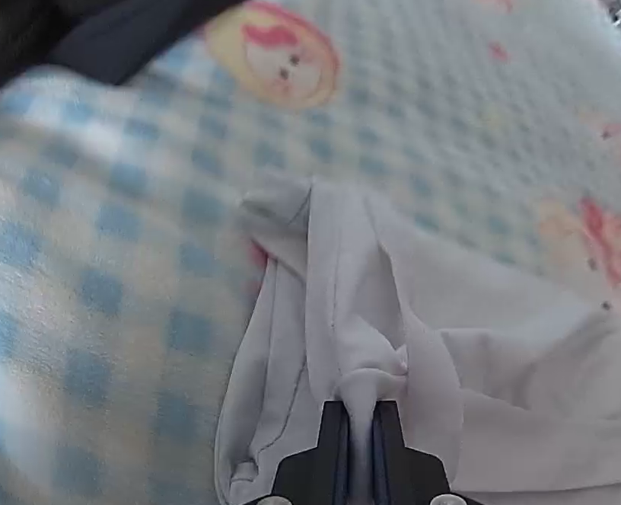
(1) How far does the blue-checked cartoon cover near (78, 260) sit from the point at (156, 328)?
Solution: 3.4 centimeters.
(2) What's the distance from my viewpoint to the pale lilac-white garment near (518, 369)?
Solution: 18.8 centimeters.
(3) How far is the point at (374, 100) from the pale lilac-white garment near (518, 369)?
Solution: 21.1 centimeters.
(4) What distance separates the blue-checked cartoon cover near (78, 260) from the camera?
Solution: 13.7 centimeters.
(5) Estimate depth: the point at (562, 14).
Solution: 80.5 centimeters.
(6) If I'm looking through this camera, how far away is the point at (231, 97)?
Solution: 24.5 centimeters.
